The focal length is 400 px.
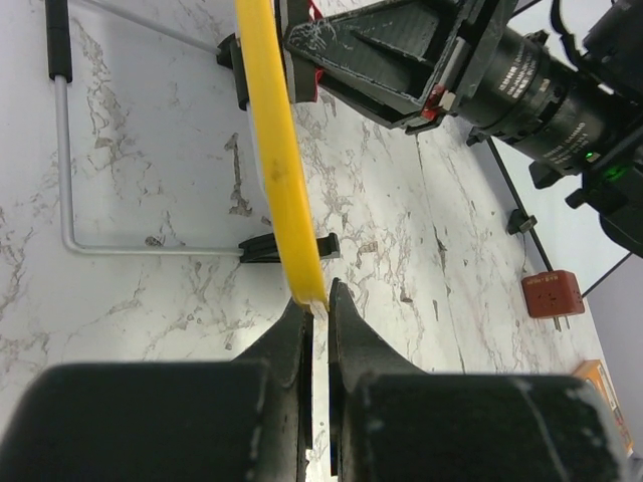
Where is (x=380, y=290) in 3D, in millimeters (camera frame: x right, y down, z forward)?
(45, 41, 337)

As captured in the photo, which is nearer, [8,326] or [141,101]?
[8,326]

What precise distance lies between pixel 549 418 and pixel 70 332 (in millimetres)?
201

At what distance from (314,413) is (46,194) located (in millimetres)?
178

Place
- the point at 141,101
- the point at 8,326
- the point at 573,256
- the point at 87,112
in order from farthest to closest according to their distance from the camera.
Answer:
the point at 573,256 > the point at 141,101 > the point at 87,112 > the point at 8,326

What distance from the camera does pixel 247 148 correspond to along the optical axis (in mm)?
282

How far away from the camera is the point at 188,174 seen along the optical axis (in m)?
0.243

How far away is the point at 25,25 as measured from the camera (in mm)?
203

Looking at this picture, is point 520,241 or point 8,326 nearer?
point 8,326

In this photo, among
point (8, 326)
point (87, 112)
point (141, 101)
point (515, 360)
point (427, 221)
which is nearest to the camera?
point (8, 326)

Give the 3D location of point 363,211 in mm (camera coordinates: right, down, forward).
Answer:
(32, -28, 352)

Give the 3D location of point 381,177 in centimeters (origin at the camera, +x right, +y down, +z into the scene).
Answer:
(5.3, -6.4, 38.7)

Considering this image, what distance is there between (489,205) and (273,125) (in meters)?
0.529

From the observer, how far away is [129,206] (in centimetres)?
21.2

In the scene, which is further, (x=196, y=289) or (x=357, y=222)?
(x=357, y=222)

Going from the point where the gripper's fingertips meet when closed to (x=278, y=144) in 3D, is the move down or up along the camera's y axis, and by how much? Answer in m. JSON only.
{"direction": "up", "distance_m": 0.040}

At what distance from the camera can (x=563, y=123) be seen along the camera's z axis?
239mm

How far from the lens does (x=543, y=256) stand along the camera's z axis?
57.4cm

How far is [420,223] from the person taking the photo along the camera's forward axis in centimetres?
41.4

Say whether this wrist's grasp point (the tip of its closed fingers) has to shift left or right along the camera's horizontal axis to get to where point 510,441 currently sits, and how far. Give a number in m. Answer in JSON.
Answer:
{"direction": "right", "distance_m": 0.016}

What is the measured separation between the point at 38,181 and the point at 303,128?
19.8cm

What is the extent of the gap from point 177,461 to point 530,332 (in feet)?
1.908

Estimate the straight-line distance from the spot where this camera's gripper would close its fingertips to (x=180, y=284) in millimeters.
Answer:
107

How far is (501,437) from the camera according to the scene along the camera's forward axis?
0.031 meters

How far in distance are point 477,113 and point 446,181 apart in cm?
24.4

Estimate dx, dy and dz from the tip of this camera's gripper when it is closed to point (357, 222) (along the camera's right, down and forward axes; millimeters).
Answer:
(28, -36, 193)

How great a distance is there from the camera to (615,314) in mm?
754
